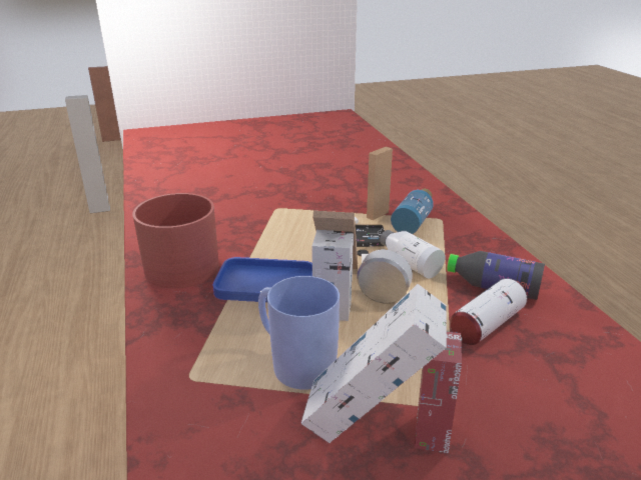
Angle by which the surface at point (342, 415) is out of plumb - 0 degrees
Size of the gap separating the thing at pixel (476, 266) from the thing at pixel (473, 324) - 0.007 metres
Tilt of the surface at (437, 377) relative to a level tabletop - 90 degrees
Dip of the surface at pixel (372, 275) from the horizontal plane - 90 degrees
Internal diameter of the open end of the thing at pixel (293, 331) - 0.090 metres
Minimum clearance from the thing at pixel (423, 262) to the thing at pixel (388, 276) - 0.053 metres
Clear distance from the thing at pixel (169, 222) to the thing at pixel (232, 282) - 0.012 metres
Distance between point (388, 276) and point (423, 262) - 0.100 metres
